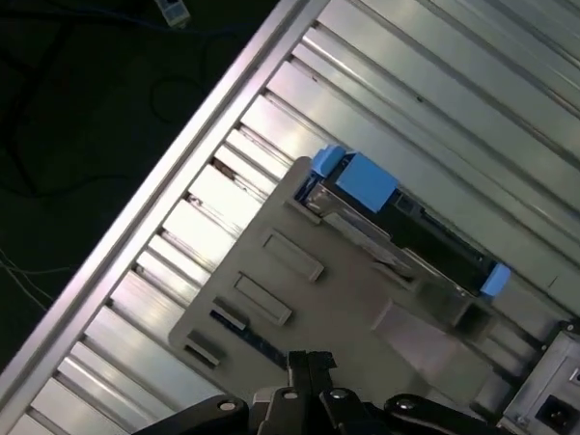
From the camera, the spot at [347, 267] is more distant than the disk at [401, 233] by 14 cm.
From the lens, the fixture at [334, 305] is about 34 cm away.
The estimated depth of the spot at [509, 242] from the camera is 35 cm.
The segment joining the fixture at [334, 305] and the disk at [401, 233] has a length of 16 cm.
